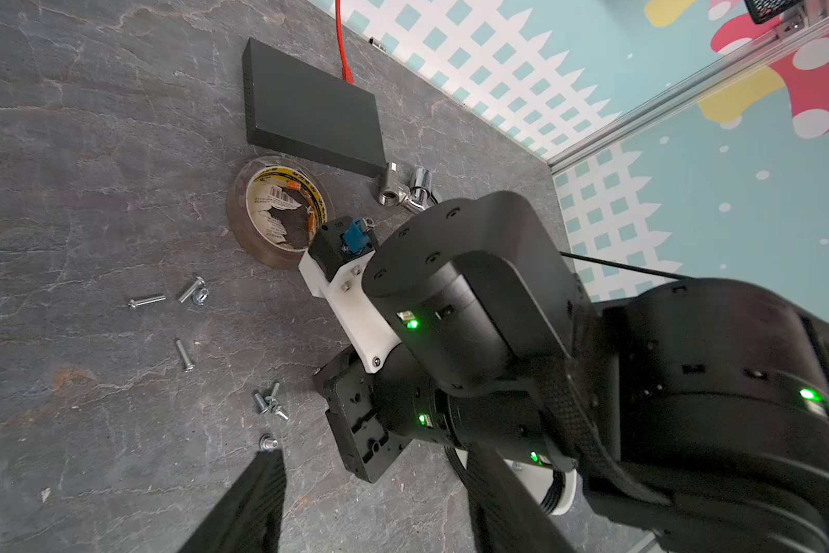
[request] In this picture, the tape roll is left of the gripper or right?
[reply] left
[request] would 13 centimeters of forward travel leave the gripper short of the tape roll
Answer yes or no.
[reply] Yes.
